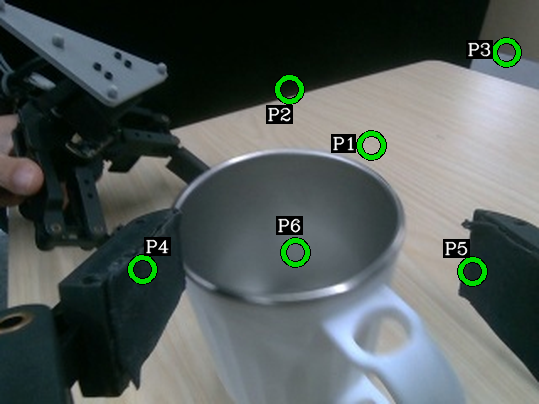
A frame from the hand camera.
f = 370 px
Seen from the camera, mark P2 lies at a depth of 978 mm.
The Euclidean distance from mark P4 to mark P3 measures 1900 mm.
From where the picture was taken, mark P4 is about 74 mm away.
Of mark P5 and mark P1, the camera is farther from mark P1.
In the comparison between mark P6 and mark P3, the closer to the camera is mark P6.
